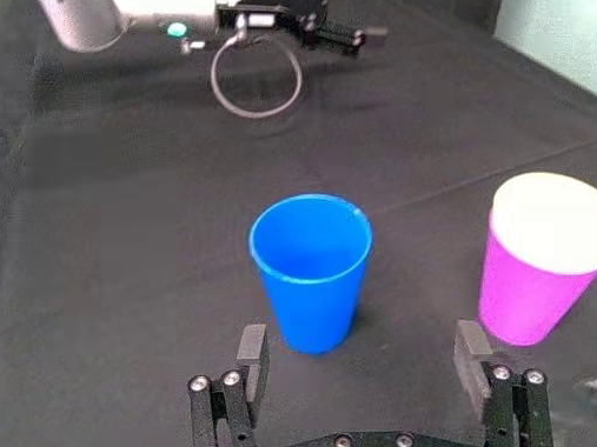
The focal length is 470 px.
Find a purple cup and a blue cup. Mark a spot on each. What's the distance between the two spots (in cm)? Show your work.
Purple cup: at (538, 288), depth ≈ 23.6 cm
Blue cup: at (309, 269), depth ≈ 29.6 cm
Gap in the image plane ≈ 12.0 cm
Depth gap = 29.6 - 23.6 = 6.0 cm
Straight-line distance = sqrt(gap in the image plane^2 + depth gap^2) = sqrt(12.0^2 + 6.0^2) = 13.4 cm
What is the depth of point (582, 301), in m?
0.309
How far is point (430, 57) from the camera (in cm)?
60.0
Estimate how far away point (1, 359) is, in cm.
27.7
